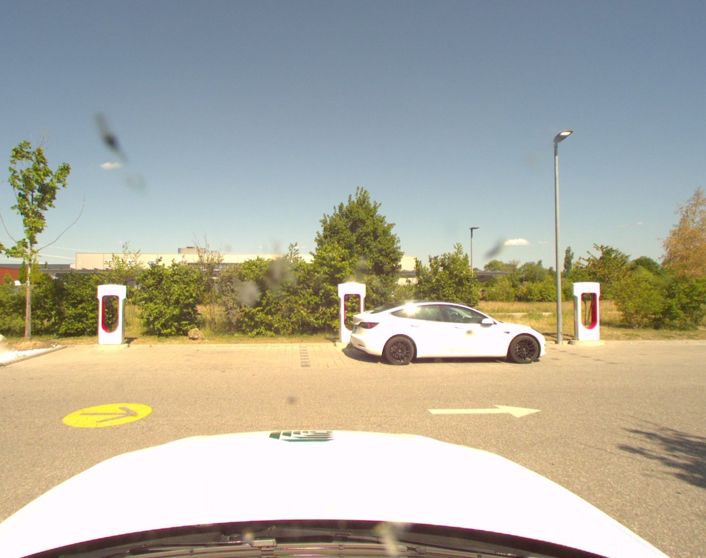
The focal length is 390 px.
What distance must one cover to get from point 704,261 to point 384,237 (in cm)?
2874

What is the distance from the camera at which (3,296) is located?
38.0 ft

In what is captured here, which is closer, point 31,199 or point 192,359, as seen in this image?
point 192,359

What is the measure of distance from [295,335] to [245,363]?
178 inches

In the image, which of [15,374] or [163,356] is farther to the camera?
[163,356]

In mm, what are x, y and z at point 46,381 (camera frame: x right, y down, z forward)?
(-5667, 1875, 6374)

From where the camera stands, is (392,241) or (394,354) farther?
(392,241)

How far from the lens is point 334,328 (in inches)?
546

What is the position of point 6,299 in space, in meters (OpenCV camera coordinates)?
(-11.74, 0.68, 11.50)

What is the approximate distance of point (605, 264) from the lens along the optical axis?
38468mm

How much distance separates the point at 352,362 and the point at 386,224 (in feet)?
31.7

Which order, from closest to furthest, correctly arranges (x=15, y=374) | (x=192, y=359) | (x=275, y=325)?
1. (x=15, y=374)
2. (x=192, y=359)
3. (x=275, y=325)

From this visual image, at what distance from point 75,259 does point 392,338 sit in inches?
3017

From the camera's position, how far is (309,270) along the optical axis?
13349 millimetres

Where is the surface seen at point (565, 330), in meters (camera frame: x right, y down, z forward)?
(7.29, 1.78, 14.95)

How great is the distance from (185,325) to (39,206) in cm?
585

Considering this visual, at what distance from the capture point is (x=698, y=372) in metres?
8.60

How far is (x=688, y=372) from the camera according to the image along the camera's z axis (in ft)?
28.7

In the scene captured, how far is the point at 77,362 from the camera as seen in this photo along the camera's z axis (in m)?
8.40

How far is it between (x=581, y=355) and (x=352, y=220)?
367 inches

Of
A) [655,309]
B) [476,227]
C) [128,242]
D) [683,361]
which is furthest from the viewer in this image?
[128,242]

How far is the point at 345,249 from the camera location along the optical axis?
52.8 ft

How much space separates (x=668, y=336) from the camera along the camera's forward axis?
13.7 metres
